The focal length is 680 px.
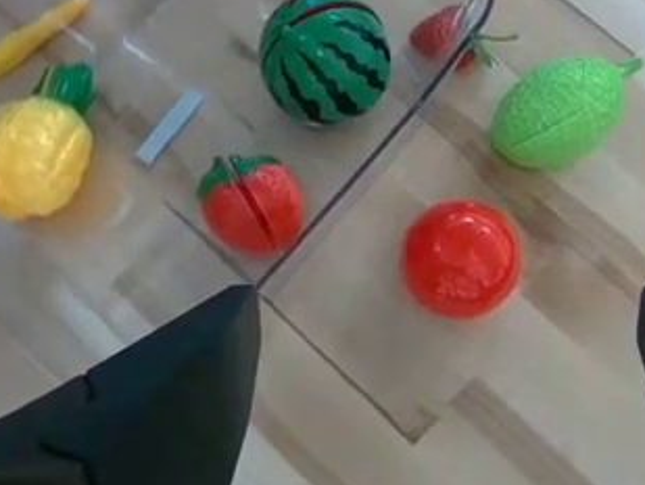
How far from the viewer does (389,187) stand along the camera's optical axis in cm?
34.1

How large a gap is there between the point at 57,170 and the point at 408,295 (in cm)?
16.8

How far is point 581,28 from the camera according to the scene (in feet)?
1.16

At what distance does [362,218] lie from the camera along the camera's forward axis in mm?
339

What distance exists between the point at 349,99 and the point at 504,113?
0.07m

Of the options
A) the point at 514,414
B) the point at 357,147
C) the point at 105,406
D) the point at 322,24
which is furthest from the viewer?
the point at 357,147

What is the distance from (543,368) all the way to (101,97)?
25.8 centimetres

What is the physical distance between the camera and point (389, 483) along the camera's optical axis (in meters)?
0.32

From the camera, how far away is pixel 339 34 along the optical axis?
29.7cm

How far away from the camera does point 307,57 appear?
11.67 inches

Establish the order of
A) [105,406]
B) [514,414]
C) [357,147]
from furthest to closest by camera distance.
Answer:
[357,147]
[514,414]
[105,406]

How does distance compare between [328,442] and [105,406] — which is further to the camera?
[328,442]

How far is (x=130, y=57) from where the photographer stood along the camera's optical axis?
1.178ft

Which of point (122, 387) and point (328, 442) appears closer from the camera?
point (122, 387)

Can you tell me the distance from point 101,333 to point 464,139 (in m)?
0.20

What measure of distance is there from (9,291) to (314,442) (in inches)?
6.26

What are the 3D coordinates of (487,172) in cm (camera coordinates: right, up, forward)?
(8.5, 3.6, 34.0)

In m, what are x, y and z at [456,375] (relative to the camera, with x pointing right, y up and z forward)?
(0.064, -0.063, 0.322)

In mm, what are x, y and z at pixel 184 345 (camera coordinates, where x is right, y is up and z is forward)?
(-16, -12, 85)

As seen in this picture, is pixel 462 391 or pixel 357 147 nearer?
pixel 462 391

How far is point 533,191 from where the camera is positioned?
337 mm

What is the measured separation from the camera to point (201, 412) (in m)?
0.08

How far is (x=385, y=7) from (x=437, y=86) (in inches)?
2.11
